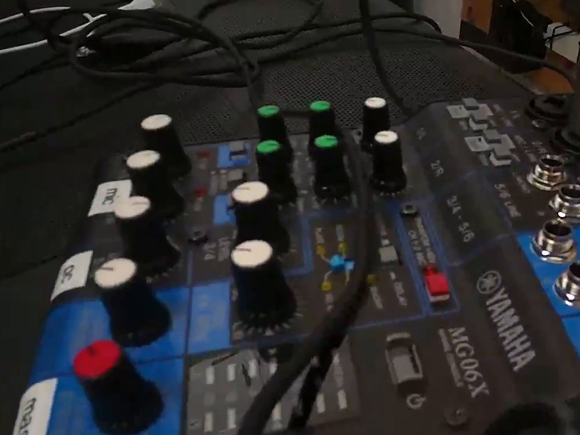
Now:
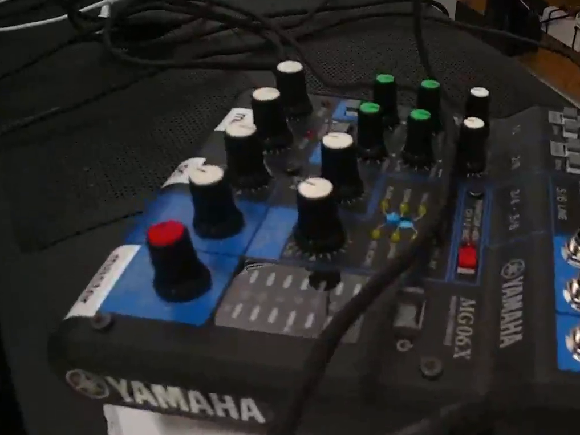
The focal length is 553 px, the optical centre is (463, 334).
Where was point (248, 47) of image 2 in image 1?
[230, 67]
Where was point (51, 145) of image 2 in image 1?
[24, 171]
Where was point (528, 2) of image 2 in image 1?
[532, 19]
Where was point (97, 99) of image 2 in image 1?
[72, 123]
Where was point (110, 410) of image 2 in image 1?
moved
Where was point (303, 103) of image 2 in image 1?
moved
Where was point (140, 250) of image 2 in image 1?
moved
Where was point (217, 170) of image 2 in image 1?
moved
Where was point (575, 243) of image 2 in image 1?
moved
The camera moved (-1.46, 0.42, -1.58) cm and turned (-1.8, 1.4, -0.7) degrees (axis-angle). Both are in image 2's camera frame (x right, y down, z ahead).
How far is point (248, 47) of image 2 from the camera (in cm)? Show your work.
Match in image 1: (230, 67)
Lens distortion: too large to triangulate
Depth by eye ≈ 33.0 cm
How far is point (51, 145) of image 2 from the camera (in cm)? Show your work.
Match in image 1: (24, 171)
Lens distortion: too large to triangulate
Depth by eye ≈ 25.3 cm
